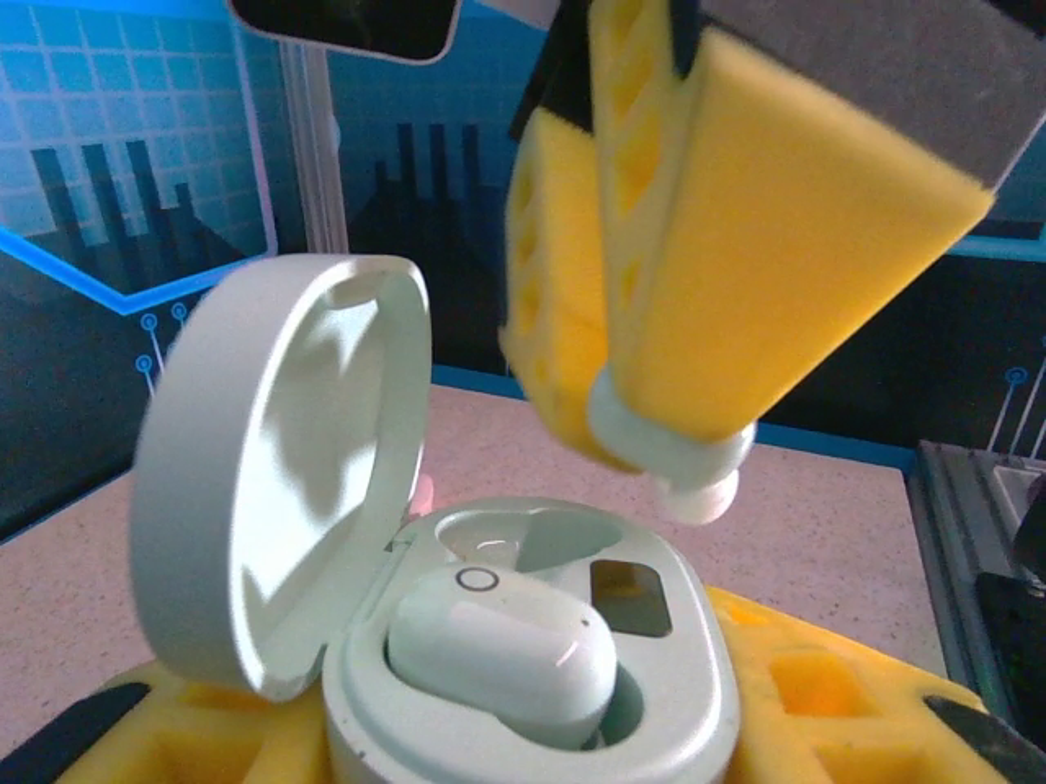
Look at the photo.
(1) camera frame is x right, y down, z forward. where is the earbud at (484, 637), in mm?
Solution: [-3, 21, 55]
